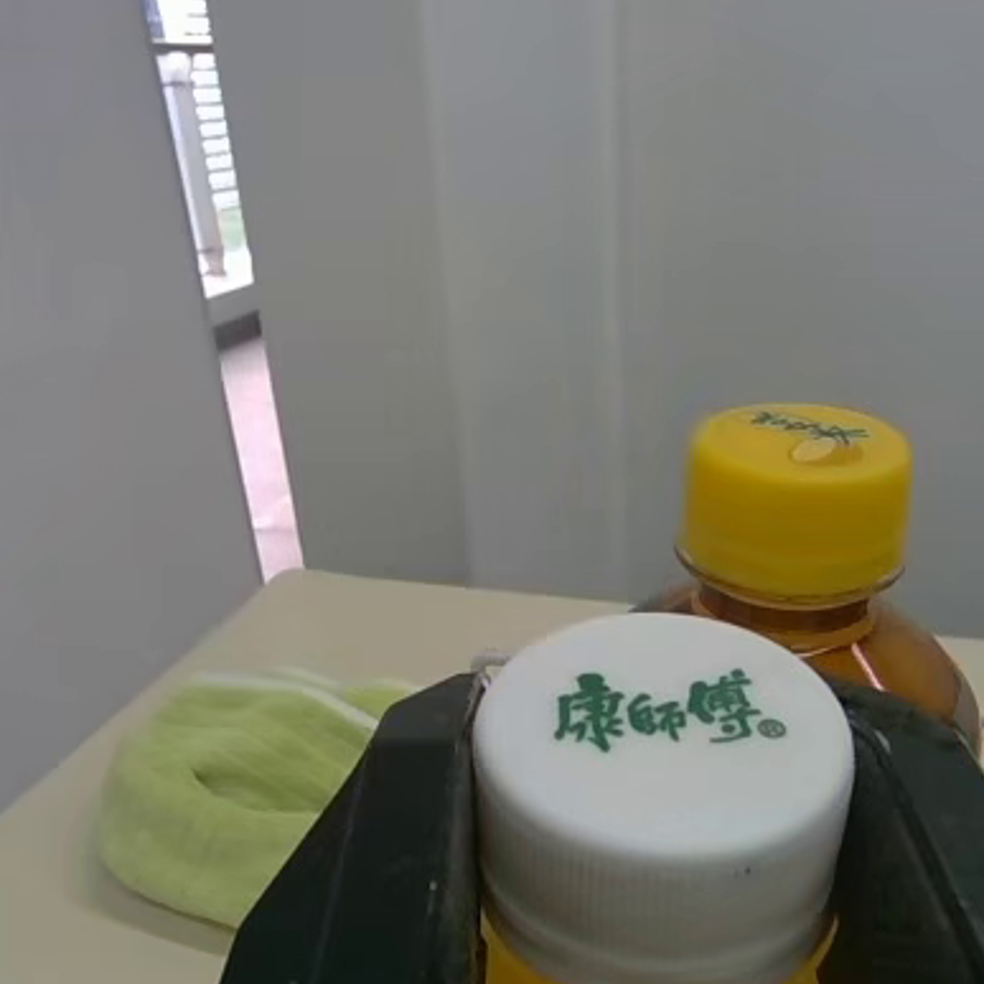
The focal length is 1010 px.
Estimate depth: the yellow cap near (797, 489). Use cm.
roughly 9.6cm

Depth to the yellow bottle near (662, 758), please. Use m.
roughly 0.078m

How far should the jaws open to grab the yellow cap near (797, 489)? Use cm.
roughly 2.2cm

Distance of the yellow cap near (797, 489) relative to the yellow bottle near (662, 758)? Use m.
roughly 0.033m

